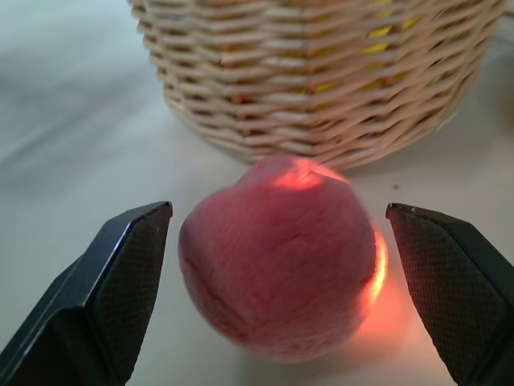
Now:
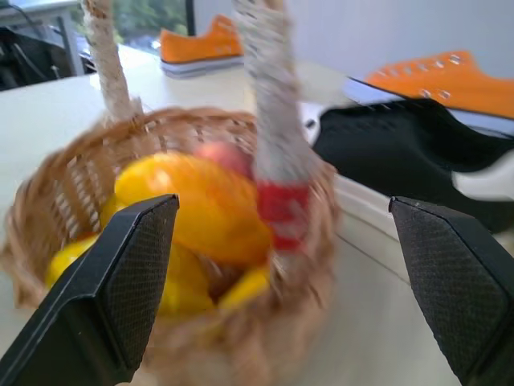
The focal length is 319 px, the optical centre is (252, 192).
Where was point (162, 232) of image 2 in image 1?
on the gripper
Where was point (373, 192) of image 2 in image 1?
out of view
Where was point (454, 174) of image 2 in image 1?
out of view
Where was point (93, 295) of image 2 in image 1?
on the gripper
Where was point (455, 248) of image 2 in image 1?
on the gripper
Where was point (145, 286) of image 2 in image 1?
on the gripper
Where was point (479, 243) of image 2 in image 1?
on the gripper
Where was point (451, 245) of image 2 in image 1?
on the gripper
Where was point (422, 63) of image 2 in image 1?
out of view
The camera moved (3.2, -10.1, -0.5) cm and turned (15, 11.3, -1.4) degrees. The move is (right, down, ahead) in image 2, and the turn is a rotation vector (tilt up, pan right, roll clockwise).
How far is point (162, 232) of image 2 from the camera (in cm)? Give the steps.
Match in image 1: it moves with the camera, so can't triangulate
Depth by eye ≈ 8.7 cm
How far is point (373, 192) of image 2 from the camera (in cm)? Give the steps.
Match in image 1: out of view, so can't triangulate
Depth by eye ≈ 26.7 cm
